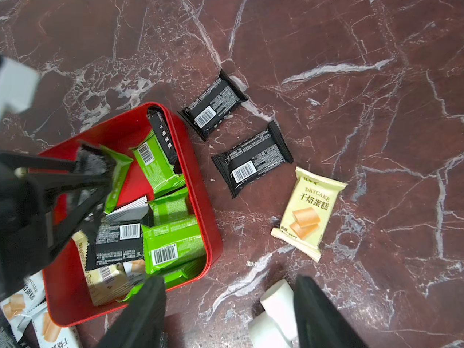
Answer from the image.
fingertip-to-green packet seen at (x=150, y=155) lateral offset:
left 10 centimeters
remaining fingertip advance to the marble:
27 centimeters
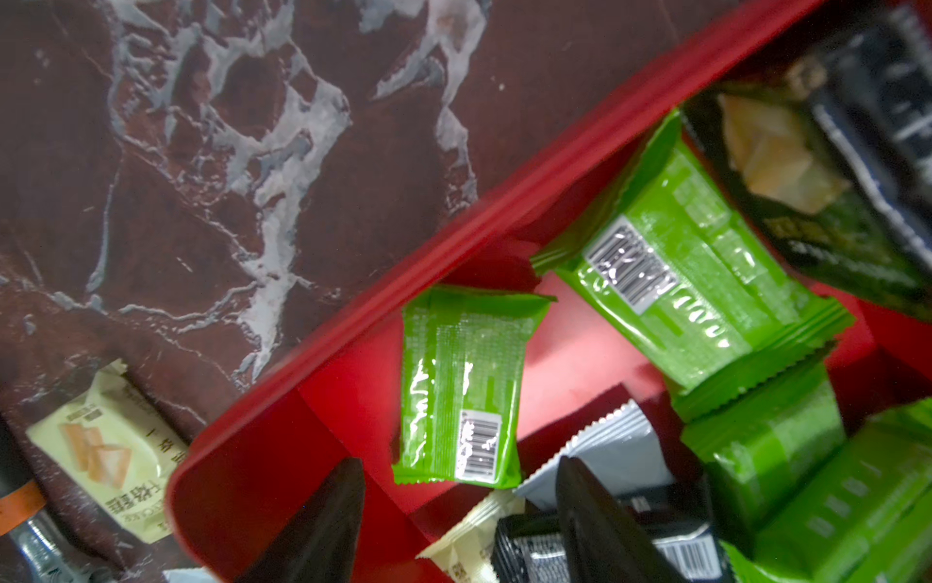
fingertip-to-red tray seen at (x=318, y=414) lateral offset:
left 6 centimeters
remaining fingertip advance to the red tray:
4 centimeters
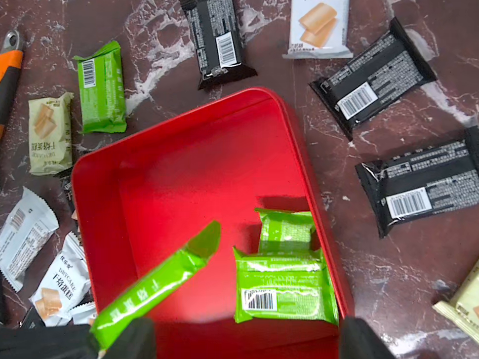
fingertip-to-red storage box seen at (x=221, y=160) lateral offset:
left 2 centimeters
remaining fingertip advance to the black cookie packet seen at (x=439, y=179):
14 centimeters
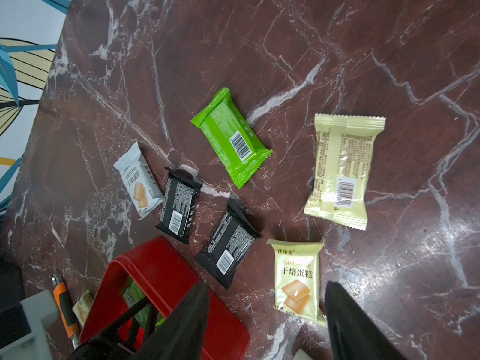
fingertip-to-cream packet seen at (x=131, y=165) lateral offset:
left 18 centimeters
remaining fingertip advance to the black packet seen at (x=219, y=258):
11 centimeters
